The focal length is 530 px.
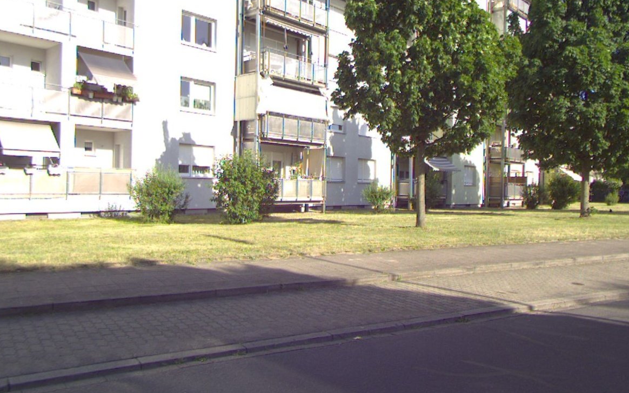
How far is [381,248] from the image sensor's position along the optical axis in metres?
10.7

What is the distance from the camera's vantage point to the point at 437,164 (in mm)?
34718

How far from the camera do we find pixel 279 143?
27721 mm

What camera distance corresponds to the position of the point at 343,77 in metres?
15.9

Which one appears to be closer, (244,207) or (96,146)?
(244,207)

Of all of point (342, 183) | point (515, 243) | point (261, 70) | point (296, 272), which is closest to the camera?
point (296, 272)

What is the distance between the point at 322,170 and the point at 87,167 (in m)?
12.3

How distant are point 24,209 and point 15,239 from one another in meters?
9.13

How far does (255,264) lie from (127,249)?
2341mm

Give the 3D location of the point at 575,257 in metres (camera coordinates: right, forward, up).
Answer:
(5.36, 11.59, -1.21)

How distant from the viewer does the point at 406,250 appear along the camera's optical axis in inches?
423

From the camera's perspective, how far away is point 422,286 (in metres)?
8.02

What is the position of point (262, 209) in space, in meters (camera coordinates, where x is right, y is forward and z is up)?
(-2.00, 20.10, -0.47)

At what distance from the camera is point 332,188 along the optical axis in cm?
3068

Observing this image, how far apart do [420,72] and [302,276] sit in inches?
323

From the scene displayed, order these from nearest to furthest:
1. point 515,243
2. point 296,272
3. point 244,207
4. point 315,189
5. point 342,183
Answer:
point 296,272
point 515,243
point 244,207
point 315,189
point 342,183

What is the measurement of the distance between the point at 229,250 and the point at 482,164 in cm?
3545

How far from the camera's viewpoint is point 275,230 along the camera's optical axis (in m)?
12.8

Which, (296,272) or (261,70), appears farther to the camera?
(261,70)

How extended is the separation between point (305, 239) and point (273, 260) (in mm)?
2354

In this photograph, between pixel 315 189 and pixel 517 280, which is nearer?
pixel 517 280

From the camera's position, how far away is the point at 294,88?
83.7ft

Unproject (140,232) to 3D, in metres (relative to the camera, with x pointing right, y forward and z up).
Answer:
(-3.94, 11.71, -0.77)
